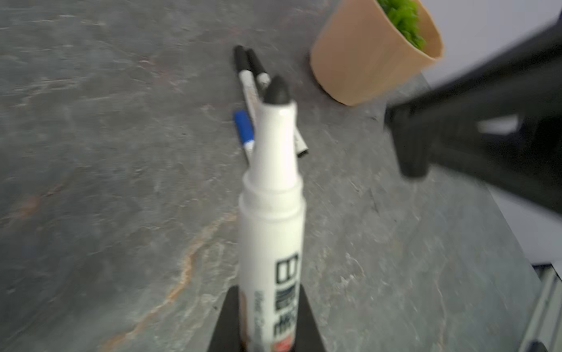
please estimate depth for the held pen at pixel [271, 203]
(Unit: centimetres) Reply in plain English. The held pen at pixel [271, 203] has a depth from the camera of 5.3 centimetres.
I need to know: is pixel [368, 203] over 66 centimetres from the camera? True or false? False.
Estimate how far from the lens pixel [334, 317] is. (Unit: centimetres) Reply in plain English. The distance from the camera to pixel [334, 317] is 27.5 centimetres.
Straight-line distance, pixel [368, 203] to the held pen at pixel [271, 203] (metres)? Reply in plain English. Pixel [368, 203] and the held pen at pixel [271, 203] are 0.324 metres apart.
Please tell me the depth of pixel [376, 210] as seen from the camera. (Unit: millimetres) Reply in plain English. From where the picture was taken, pixel [376, 210] is about 362 millimetres away.
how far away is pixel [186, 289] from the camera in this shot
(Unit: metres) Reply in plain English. Pixel [186, 289] appears at a camera distance of 0.209 metres.
